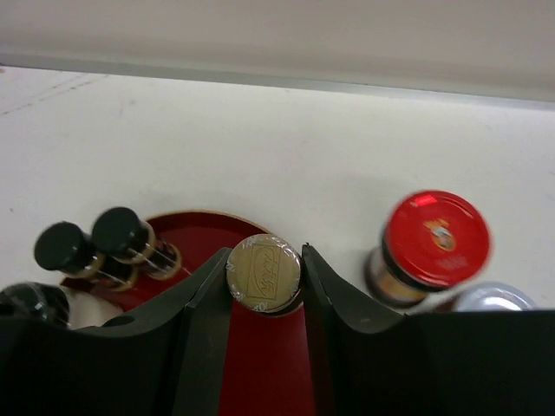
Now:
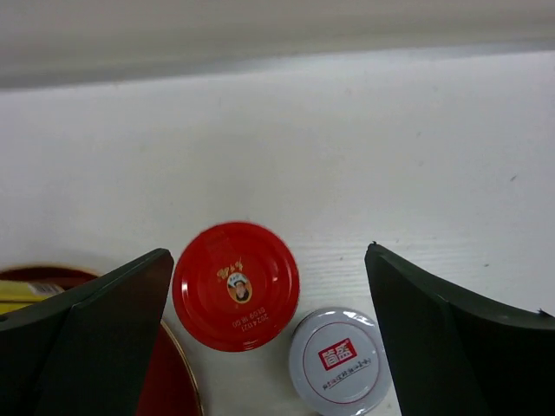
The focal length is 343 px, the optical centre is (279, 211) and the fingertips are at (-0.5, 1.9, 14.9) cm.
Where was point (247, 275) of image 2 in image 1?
[450, 230]
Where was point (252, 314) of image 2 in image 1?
[453, 259]
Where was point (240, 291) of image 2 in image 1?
[444, 241]
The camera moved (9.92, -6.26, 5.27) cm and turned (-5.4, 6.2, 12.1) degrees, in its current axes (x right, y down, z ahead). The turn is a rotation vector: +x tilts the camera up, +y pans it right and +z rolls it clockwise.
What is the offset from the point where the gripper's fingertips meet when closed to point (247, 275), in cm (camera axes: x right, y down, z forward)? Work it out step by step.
Match in image 1: (450, 230)
Lens distortion: small
With the camera's turn undone = (450, 230) rotated by (5.4, -6.2, -12.1) degrees = (403, 167)
Disparity in x = 403 - 247 = 156 px
Pixels from centre = 403 - 279 = 124 px
Depth = (focal length * move right - pixels from centre * move ahead) / disparity = (343 * 9.92 - 124 * 5.27) / 156 = (3402.56 - 653.48) / 156 = 2749.08 / 156 = 17.6 cm
Right of the camera = (x - centre x) * depth / focal length = (247 - 279) * 17.6 / 343 = -1.6 cm
Down from the camera = (y - centre y) * depth / focal length = (275 - 211) * 17.6 / 343 = 3.3 cm
From the fingertips = (right, down, depth) - fingertips = (-1.6, 3.3, 17.6) - (-0.5, 1.9, 14.9) = (-1.1, 1.4, 2.7) cm
Between the fingers? no
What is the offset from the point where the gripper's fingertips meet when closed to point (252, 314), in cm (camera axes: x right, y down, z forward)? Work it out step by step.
Match in image 1: (453, 259)
Lens distortion: small
With the camera's turn undone = (453, 259) rotated by (5.4, -6.2, -12.1) degrees = (411, 193)
Disparity in x = 411 - 252 = 159 px
Pixels from centre = 411 - 279 = 132 px
Depth = (focal length * move right - pixels from centre * move ahead) / disparity = (343 * 9.92 - 132 * 5.27) / 159 = (3402.56 - 695.64) / 159 = 2706.92 / 159 = 17.0 cm
Right of the camera = (x - centre x) * depth / focal length = (252 - 279) * 17.0 / 343 = -1.3 cm
Down from the camera = (y - centre y) * depth / focal length = (314 - 211) * 17.0 / 343 = 5.1 cm
From the fingertips = (right, down, depth) - fingertips = (-1.3, 5.1, 17.0) - (-0.5, 1.9, 14.9) = (-0.8, 3.2, 2.1) cm
Between the fingers? no
